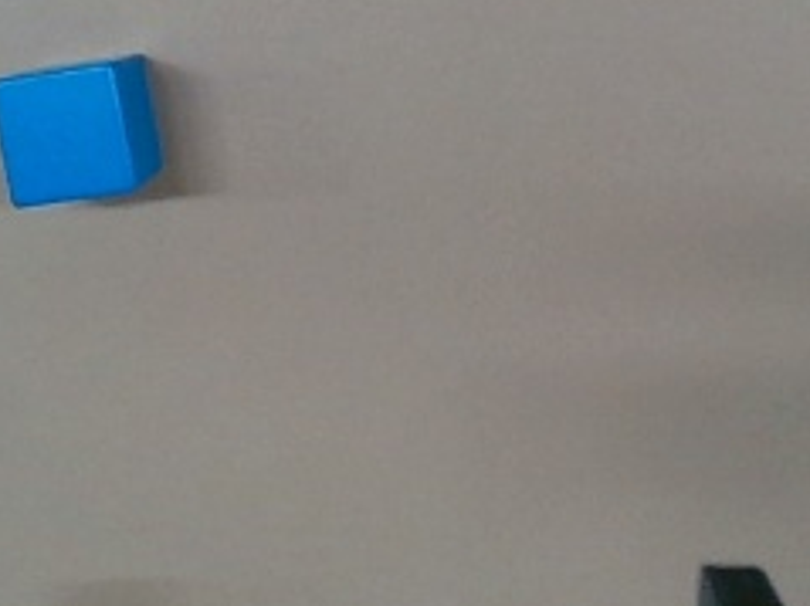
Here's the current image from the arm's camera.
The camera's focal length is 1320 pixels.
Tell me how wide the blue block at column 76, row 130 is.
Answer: About 5.7 cm.
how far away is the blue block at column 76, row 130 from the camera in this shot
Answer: About 49.8 cm.
